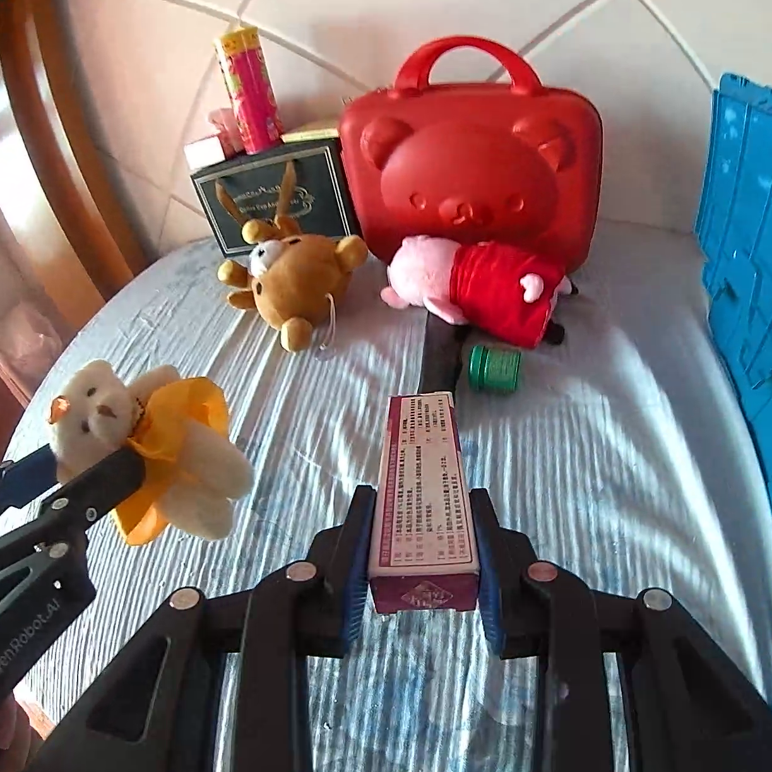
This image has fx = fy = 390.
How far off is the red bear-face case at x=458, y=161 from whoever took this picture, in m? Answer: 0.337m
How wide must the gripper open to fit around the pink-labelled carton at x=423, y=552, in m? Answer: 0.026m
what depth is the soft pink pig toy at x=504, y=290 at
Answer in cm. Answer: 33.6cm
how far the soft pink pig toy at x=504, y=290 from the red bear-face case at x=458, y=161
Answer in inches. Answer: 5.7in
